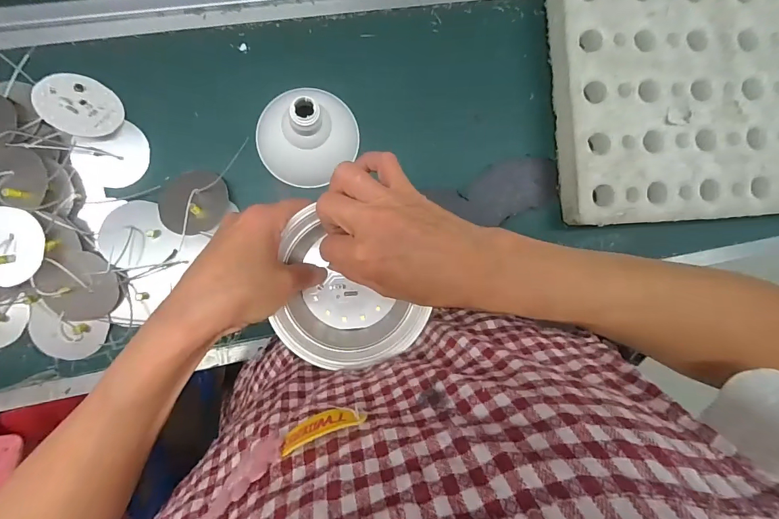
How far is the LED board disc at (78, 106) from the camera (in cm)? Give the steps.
Edge pixels: (34, 84), (120, 127)
True size ≈ 9.9 cm
Size in the image = √((120 - 34)² + (127 - 84)²) = 96 px
Focal length ≈ 380 px
Distance from the camera = focal length · true size / size in the image = 380 · 9.9 / 96 = 39.2 cm
